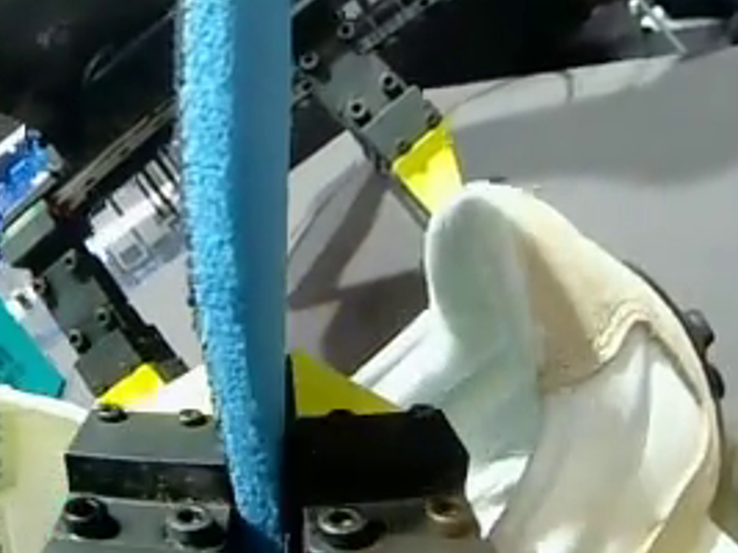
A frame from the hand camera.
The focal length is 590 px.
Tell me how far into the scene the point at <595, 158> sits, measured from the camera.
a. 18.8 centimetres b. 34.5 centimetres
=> b
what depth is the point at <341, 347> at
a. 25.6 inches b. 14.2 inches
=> b
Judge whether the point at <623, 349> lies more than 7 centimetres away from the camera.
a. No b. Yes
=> b
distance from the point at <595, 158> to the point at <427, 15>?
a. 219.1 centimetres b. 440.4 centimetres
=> a
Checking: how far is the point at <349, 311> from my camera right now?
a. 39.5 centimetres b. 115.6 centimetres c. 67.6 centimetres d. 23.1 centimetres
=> a
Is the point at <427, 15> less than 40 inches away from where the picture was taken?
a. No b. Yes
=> a
